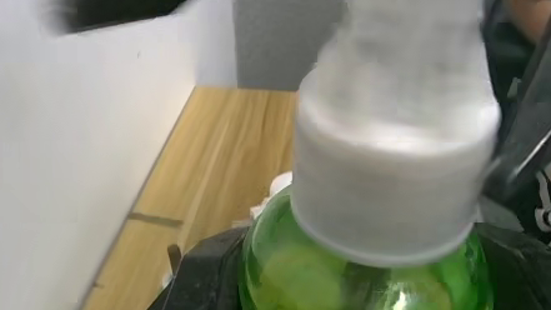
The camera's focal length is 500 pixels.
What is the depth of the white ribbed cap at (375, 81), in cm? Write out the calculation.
Real size: about 2.2 cm
Endpoints: (307, 78), (490, 87)
Apparent size = sqrt((490 - 307)^2 + (87 - 78)^2) = 183 px
Distance = focal length * real size / apparent size = 500 * 2.2 / 183 = 6.0 cm
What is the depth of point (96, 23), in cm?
8.4
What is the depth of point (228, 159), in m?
0.483
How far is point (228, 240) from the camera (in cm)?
8.1
